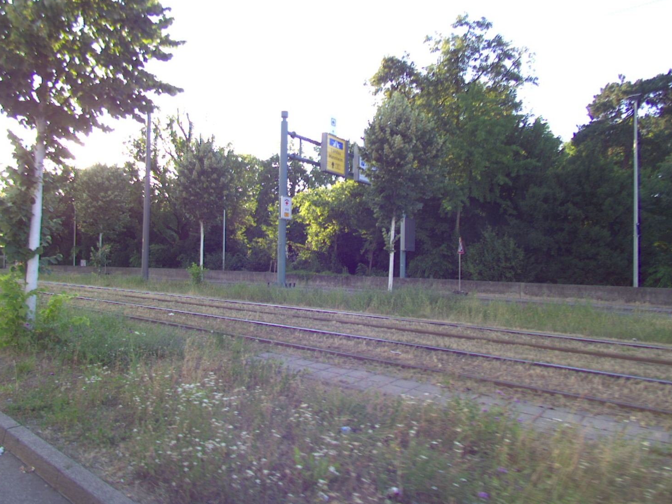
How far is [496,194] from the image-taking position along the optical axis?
27.2 meters

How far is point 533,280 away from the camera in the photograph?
24759 millimetres

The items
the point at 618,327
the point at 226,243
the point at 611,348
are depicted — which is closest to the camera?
the point at 611,348

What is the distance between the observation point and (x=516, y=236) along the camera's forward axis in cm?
2525

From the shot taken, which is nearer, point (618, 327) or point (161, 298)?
point (618, 327)

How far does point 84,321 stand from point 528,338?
826 cm

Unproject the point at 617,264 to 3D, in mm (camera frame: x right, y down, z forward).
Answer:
(12949, 583, 22341)

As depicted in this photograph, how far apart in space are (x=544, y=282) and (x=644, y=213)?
537 cm

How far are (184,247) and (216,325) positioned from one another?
3447 cm

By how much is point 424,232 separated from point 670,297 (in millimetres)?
12202

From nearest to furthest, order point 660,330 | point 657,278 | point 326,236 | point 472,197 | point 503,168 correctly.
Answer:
point 660,330 → point 657,278 → point 503,168 → point 472,197 → point 326,236

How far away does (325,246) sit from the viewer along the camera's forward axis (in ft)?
106

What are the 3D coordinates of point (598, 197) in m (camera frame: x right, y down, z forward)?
(12.60, -2.55, 23.31)

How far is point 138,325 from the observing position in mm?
8762

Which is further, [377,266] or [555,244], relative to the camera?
[377,266]

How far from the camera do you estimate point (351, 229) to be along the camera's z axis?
34.0m

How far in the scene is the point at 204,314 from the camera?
1124 cm

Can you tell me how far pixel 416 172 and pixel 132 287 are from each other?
14.0 m

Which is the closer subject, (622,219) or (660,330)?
(660,330)

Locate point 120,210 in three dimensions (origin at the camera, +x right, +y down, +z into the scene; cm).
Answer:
(-1364, -254, 2765)

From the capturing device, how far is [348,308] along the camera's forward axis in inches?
532

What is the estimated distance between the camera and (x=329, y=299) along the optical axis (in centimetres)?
1384

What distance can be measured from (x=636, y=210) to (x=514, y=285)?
21.4 ft
